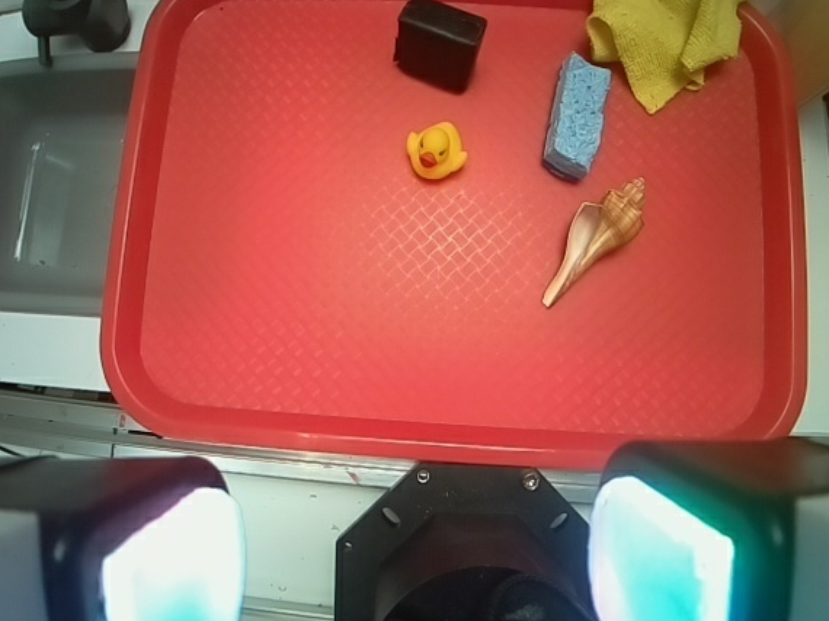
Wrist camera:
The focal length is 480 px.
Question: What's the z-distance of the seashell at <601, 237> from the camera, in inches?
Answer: Close to 10.6 inches.

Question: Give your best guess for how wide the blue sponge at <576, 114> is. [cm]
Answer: Somewhere near 3.0 centimetres.

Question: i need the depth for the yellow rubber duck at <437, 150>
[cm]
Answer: 27.3 centimetres from the camera.

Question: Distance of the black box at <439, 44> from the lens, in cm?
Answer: 26.4 centimetres, roughly.

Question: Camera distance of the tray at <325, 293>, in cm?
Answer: Close to 29.1 centimetres.

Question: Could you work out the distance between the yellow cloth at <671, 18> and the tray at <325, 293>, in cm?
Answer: It comes to 26.5 centimetres.

